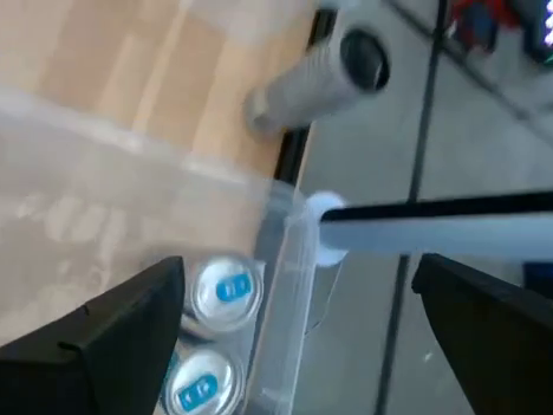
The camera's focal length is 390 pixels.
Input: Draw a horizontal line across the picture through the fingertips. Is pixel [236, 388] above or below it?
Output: below
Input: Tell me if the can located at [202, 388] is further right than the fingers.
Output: no
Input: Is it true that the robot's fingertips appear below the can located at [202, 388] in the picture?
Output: no
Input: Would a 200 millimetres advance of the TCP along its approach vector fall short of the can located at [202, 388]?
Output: no
